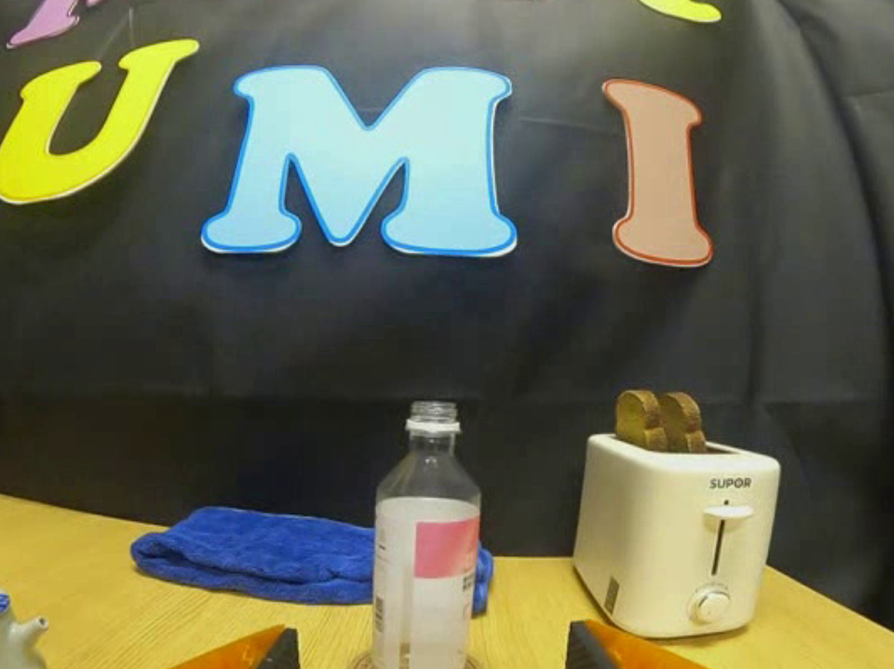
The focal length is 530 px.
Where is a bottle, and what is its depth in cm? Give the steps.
Position in the image: (428, 507)
Edges: (374, 546), (477, 551)
Span in the image = √((477 - 374)² + (551 - 546)²) = 103 px
Real span ≈ 5.6 cm
Distance = focal length · real span / span in the image = 530 · 5.6 / 103 = 28.8 cm
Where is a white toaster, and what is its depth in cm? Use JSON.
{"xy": [673, 528], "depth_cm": 33.6}
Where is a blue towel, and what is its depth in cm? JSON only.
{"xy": [285, 557], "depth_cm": 45.0}
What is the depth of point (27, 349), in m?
0.540
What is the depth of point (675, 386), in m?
0.585
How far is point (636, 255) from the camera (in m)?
0.580
